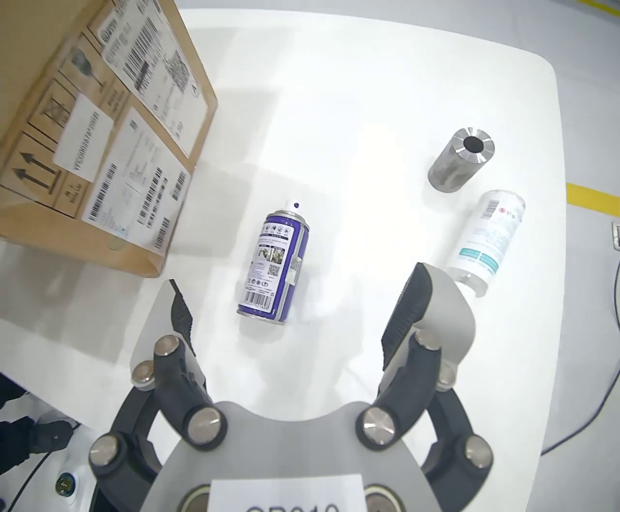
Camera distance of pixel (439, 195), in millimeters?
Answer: 250
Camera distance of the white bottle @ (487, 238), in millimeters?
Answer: 195
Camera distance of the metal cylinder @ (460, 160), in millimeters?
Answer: 201
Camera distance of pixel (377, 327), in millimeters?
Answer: 224
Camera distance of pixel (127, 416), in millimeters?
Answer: 73
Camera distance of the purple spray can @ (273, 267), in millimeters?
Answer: 196
